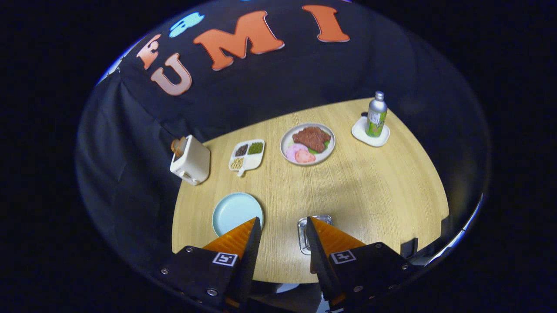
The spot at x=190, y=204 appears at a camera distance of fifty-three centimetres.
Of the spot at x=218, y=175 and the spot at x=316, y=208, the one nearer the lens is the spot at x=316, y=208.
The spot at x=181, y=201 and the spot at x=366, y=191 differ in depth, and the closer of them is the spot at x=366, y=191.
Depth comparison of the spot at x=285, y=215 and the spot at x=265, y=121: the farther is the spot at x=265, y=121.
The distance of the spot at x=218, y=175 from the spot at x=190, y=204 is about twenty-two centimetres.
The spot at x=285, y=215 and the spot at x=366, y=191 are twenty-four centimetres apart.
